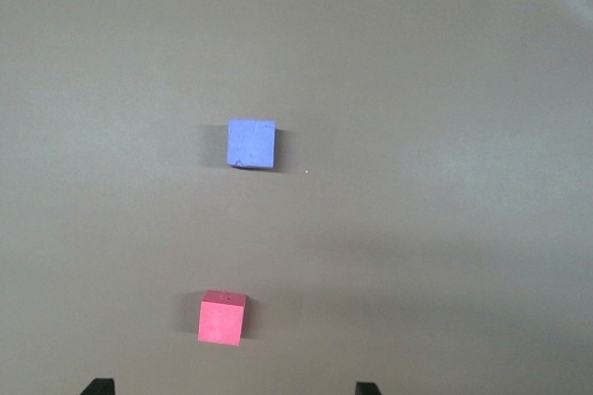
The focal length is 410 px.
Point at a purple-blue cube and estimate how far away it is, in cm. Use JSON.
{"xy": [249, 136], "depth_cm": 53.3}
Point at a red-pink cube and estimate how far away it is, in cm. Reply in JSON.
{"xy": [221, 312], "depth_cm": 57.4}
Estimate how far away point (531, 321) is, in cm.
63.0
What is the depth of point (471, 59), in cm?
56.9
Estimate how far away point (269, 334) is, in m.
0.639
